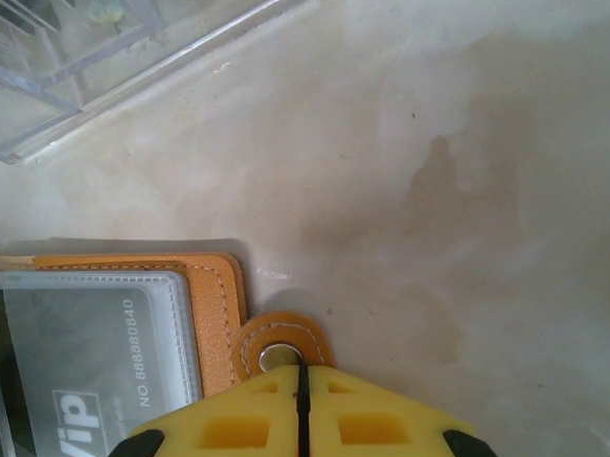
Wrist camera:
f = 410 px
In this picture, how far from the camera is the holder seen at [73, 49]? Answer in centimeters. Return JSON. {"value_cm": 9.9}
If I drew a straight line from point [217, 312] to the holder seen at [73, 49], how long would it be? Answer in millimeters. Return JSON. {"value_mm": 73}
